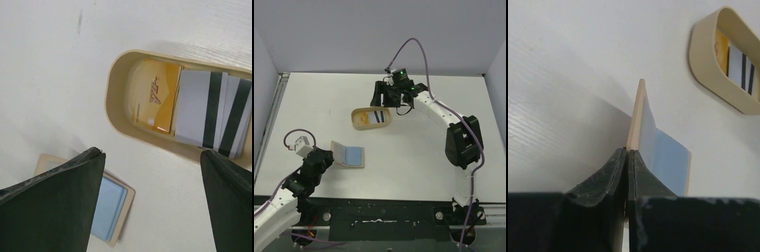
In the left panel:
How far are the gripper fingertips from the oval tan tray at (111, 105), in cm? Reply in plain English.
The gap is 15.2 centimeters.
